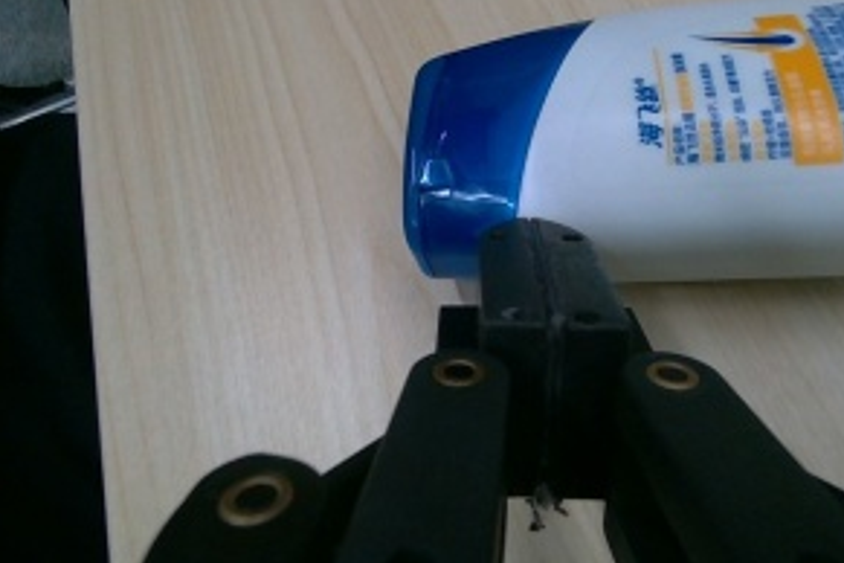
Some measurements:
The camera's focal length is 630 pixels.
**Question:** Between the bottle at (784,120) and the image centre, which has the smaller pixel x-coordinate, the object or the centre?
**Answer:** the centre

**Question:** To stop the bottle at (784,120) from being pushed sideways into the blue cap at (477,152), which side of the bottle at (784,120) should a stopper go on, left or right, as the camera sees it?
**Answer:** left

